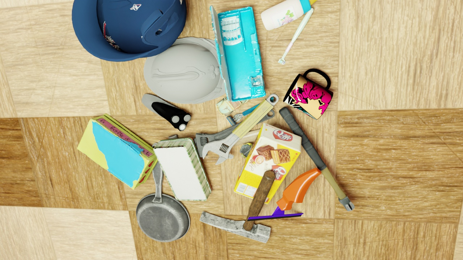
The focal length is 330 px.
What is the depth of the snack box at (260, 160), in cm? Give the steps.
Edge pixels: (284, 130), (250, 198)
True span parallel to the image plane ≈ 20.6 cm
Span in the image = √((284 − 250)² + (198 − 130)²) = 76 px
Distance from the camera = focal length × true span / span in the image = 330 × 20.6 / 76 = 89.4 cm
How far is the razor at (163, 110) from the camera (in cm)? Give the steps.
Edge pixels: (142, 97), (187, 123)
True span parallel to the image plane ≈ 14.9 cm
Span in the image = √((187 − 142)² + (123 − 97)²) = 52 px
Distance from the camera = focal length × true span / span in the image = 330 × 14.9 / 52 = 94.6 cm
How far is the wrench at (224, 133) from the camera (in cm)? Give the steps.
Edge pixels: (197, 150), (272, 109)
True span parallel to the image plane ≈ 24.0 cm
Span in the image = √((272 − 197)² + (150 − 109)²) = 85 px
Distance from the camera = focal length × true span / span in the image = 330 × 24.0 / 85 = 93.2 cm
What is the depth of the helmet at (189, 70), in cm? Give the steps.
Edge pixels: (143, 71), (219, 71)
True span parallel to the image plane ≈ 20.0 cm
Span in the image = 219 − 143 = 76 px
Distance from the camera = focal length × true span / span in the image = 330 × 20.0 / 76 = 86.8 cm
